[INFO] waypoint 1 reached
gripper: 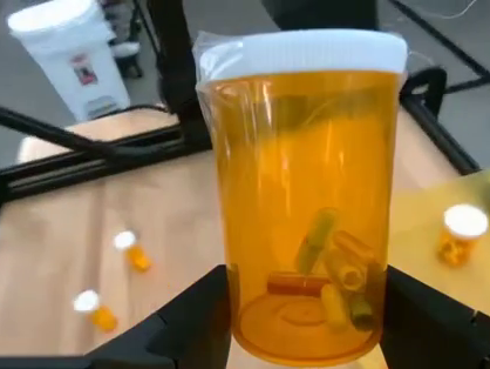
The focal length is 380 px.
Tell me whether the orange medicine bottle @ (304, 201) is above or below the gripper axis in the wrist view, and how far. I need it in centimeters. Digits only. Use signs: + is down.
-3.0
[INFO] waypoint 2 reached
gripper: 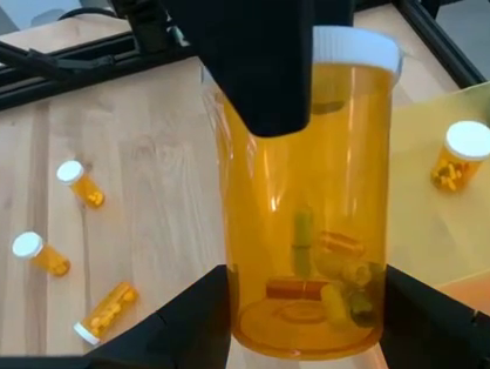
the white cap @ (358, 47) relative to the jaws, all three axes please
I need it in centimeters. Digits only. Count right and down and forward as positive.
[0.9, -6.0, -1.1]
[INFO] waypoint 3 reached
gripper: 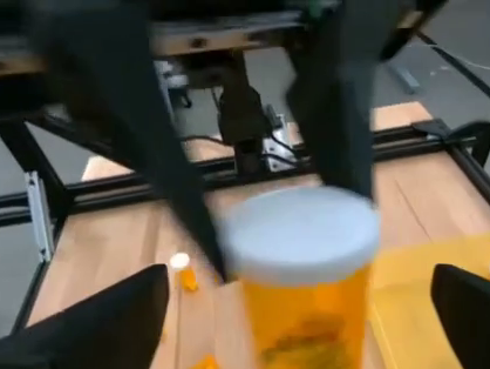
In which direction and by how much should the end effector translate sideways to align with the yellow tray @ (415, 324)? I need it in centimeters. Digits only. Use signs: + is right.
17.8
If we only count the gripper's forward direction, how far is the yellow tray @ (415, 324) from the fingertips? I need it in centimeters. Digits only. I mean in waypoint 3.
29.5
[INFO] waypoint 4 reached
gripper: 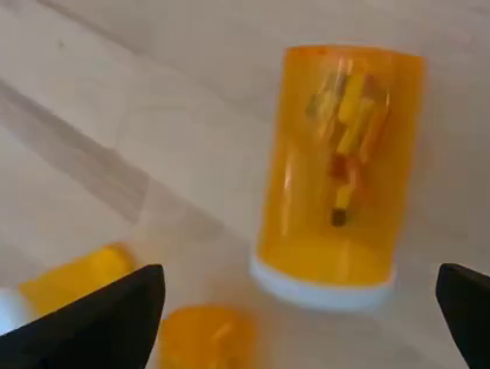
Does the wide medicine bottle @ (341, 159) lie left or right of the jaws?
right
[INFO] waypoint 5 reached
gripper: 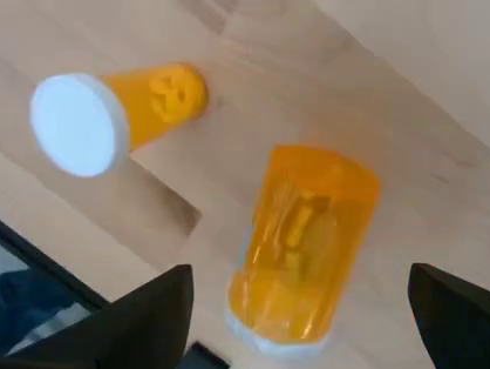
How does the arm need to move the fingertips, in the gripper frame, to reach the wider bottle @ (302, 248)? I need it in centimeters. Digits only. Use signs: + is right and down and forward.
[0.3, -0.1, 1.7]
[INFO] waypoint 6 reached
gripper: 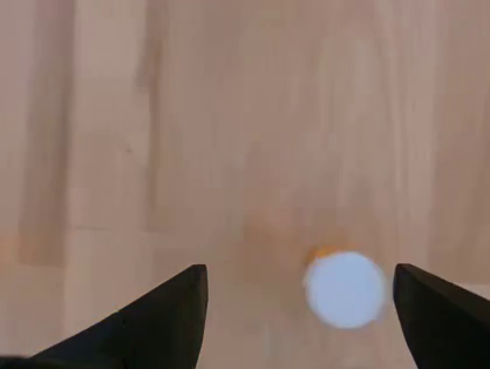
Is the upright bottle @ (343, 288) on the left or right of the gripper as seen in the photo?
right
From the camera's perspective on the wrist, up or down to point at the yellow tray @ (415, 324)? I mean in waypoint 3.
down
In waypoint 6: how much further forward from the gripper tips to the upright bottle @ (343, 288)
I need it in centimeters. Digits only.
1.5
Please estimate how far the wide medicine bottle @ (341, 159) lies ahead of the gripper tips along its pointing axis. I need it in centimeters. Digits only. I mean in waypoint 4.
1.9
